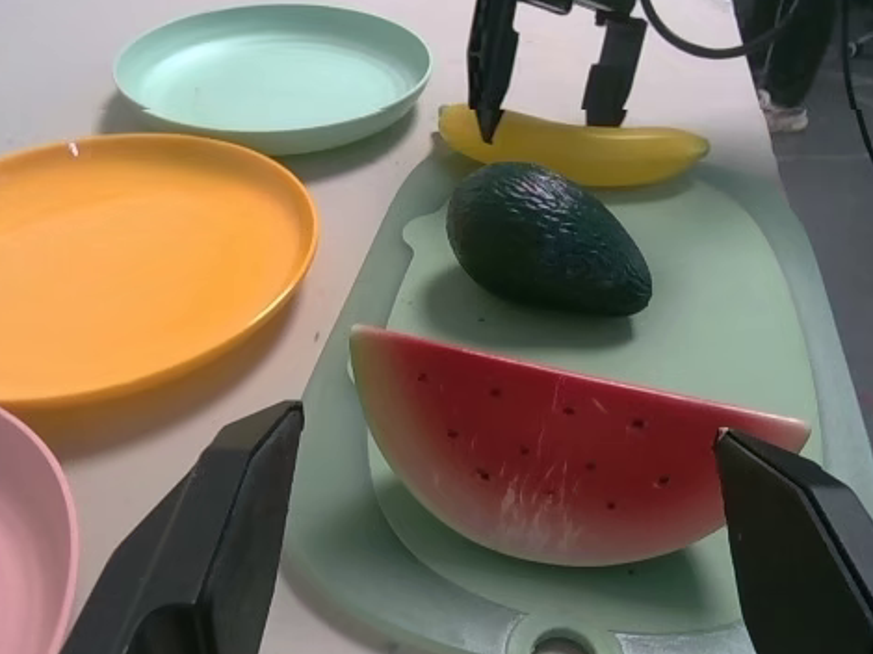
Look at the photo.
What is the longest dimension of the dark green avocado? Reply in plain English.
around 8.2 cm

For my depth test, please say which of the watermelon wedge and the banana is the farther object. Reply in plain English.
Probably the banana.

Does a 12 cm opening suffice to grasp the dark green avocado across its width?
Yes

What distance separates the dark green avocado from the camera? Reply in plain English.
Maybe 29.0 cm.

